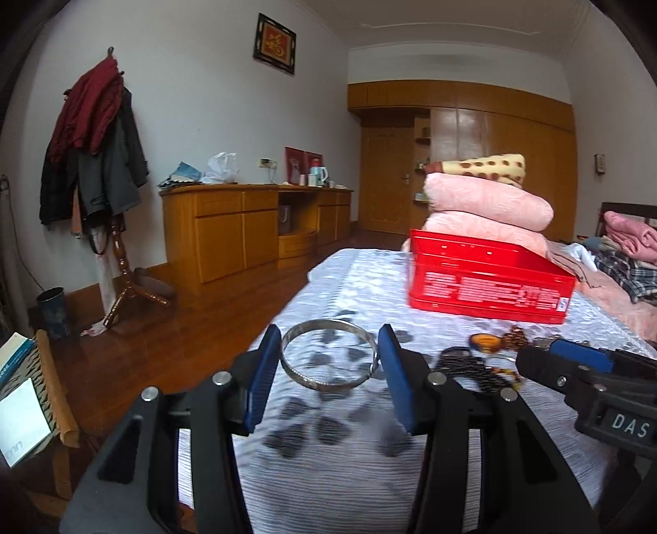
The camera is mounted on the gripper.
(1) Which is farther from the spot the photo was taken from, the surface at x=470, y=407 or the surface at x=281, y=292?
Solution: the surface at x=281, y=292
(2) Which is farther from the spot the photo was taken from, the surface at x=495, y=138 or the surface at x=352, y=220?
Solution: the surface at x=352, y=220
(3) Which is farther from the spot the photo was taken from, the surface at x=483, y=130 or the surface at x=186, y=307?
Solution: the surface at x=483, y=130
